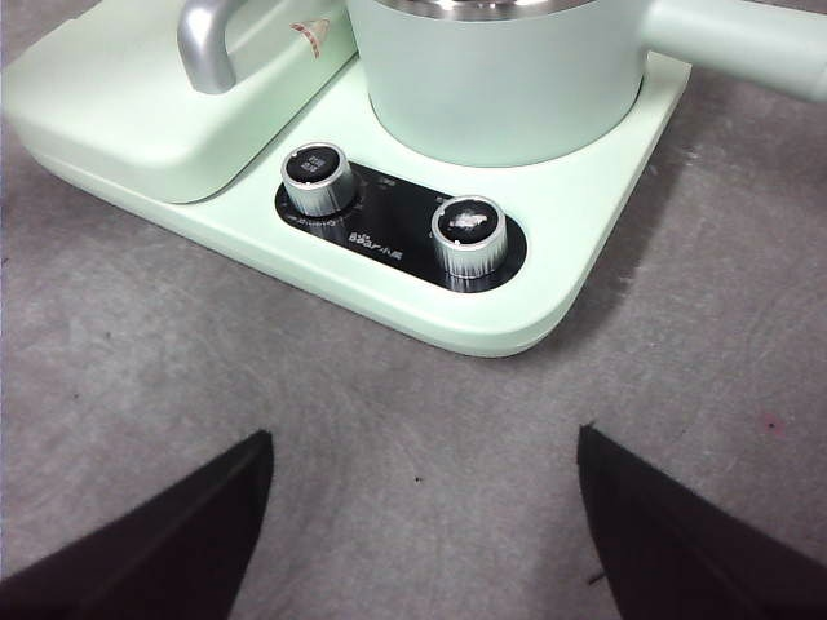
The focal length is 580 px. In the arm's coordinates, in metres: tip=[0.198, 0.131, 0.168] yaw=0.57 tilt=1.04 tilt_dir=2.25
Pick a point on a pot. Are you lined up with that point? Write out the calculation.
Pot: pixel (498, 78)
Where the gripper would land if lowered vertically: (486, 600)
Offset right in the image ≈ 0.025 m
Offset up in the image ≈ 0.184 m
Image right, in the arm's axes = (cos(yaw), sin(yaw)) = (cos(0.57), sin(0.57)) = (0.842, 0.540)
Image up, in the arm's axes = (-sin(yaw), cos(yaw)) = (-0.540, 0.842)
Move = offset right × image right + offset up × image up = 0.025 × (0.842, 0.540) + 0.184 × (-0.540, 0.842) = (-0.078, 0.168) m
Target = tip + move = (0.198, 0.131) + (-0.078, 0.168) = (0.120, 0.299) m
Length of the move = √((-0.078)² + 0.168²) = 0.185 m
Lined up (within 0.02 m)? 0.185 ≥ 0.02, so no
